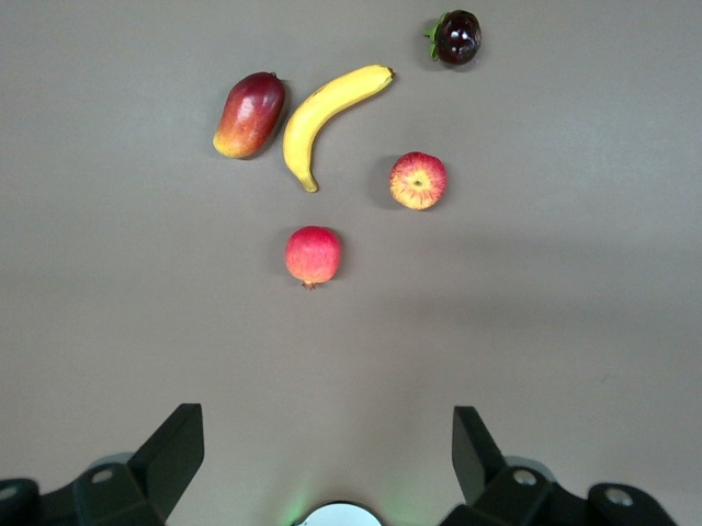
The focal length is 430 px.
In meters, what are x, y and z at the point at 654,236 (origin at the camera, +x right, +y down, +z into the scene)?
(0.426, -0.045, 0.598)

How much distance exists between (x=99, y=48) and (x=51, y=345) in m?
0.456

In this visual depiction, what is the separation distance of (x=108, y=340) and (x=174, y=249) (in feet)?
0.626

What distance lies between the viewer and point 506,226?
0.605 metres

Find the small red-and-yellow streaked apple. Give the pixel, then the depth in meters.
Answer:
(417, 181), 0.536 meters

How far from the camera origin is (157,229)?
24.66 inches

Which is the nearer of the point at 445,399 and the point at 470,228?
the point at 470,228

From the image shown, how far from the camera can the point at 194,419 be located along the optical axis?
0.467ft

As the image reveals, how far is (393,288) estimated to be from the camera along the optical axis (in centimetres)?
63.1

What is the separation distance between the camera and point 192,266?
2.090 feet

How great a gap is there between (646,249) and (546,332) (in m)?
0.182

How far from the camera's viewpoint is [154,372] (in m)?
0.677

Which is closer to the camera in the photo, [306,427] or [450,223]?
[450,223]

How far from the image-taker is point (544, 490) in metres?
0.100

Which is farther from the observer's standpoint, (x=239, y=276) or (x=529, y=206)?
(x=239, y=276)

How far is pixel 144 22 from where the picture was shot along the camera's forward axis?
0.565m

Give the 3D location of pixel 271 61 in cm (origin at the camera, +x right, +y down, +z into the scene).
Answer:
(-11.2, -27.8, 57.1)

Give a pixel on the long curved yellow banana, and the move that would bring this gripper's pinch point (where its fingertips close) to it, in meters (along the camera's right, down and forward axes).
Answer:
(326, 115), offset (-0.026, -0.260, 0.388)

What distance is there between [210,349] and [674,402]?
2.380 feet
